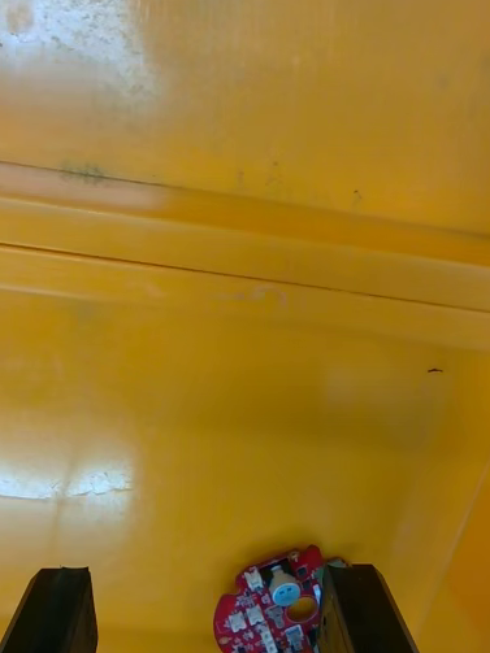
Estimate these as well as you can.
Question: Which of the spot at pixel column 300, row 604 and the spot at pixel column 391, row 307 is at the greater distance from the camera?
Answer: The spot at pixel column 300, row 604.

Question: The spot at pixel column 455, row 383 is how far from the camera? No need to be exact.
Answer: About 27 cm.

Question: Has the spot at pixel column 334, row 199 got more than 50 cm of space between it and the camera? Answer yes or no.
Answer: No.

